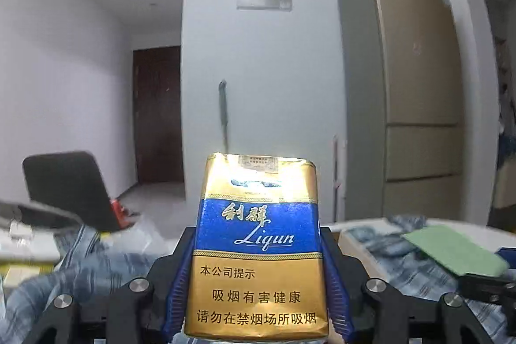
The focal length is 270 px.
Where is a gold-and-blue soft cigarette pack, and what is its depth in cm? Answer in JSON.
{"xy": [255, 249], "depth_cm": 10.0}
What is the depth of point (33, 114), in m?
1.525
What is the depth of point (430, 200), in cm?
114.1
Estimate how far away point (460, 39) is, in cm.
122.2
